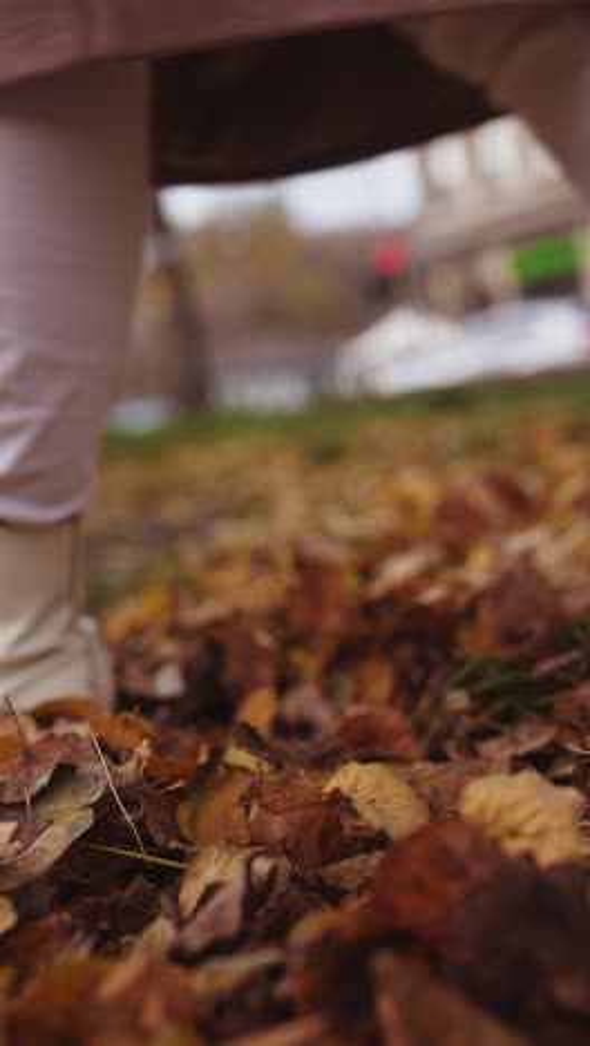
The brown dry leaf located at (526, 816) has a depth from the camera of 106 centimetres.
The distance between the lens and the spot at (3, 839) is 117 centimetres.
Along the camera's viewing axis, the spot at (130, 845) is 121 centimetres out.
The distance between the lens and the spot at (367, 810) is 119 centimetres.
